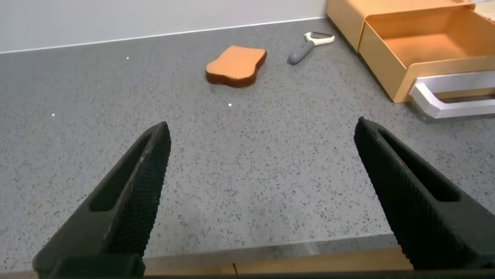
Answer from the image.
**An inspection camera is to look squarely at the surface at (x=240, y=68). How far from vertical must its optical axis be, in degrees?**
1°.

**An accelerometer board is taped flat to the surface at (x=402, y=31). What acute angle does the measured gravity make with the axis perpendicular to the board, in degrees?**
82°.

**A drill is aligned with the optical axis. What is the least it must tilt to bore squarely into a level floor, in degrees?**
44°.

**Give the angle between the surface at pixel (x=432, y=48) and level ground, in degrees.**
10°.

